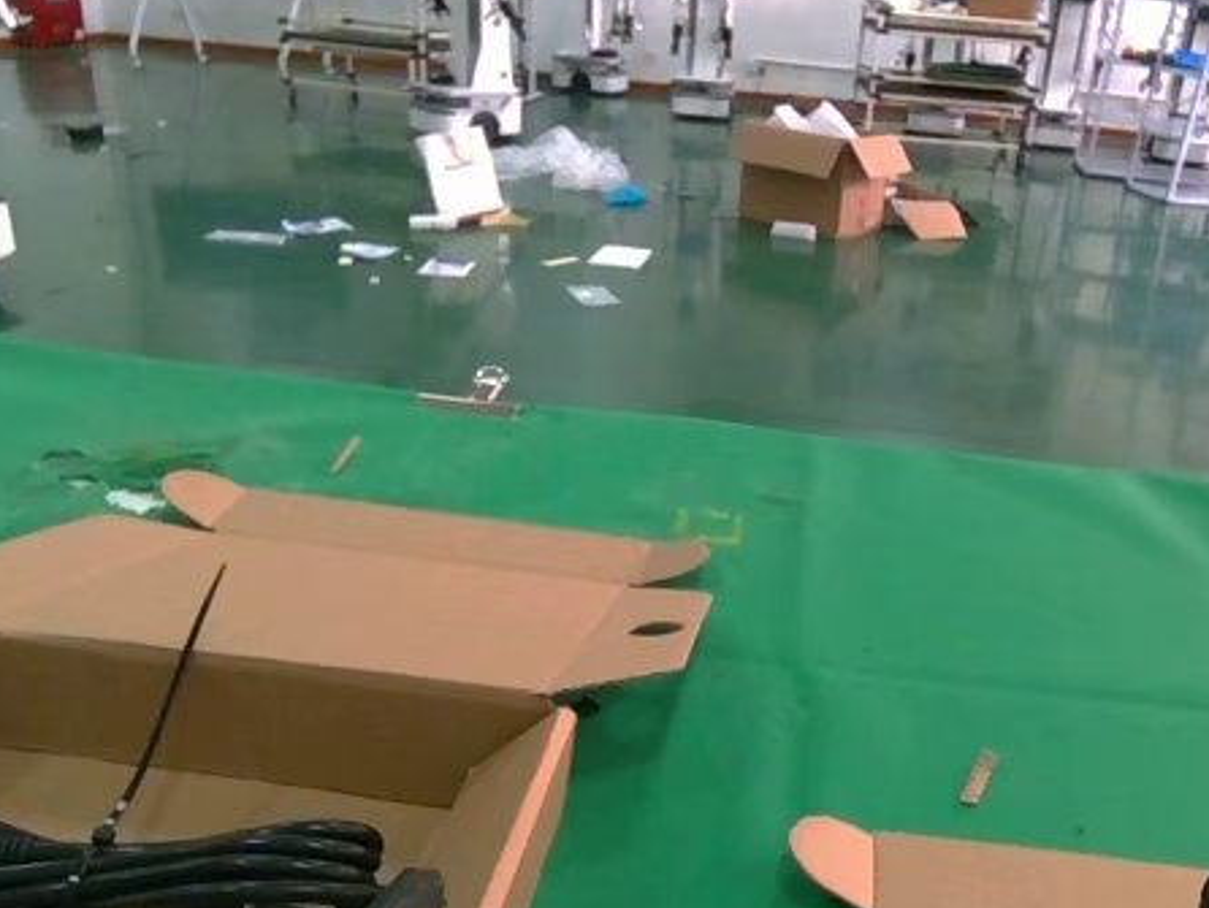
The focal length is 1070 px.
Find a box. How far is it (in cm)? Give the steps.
Pixel: (817, 180)
Edge pixels: (740, 174), (883, 189)
Size in the image = √((883 - 740)² + (189 - 174)²) = 144 px
True size ≈ 55.0 cm
Distance from the camera = focal length × true size / size in the image = 1070 × 55.0 / 144 = 408.7 cm
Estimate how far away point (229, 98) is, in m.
5.206
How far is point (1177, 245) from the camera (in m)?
4.303
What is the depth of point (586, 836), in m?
0.397
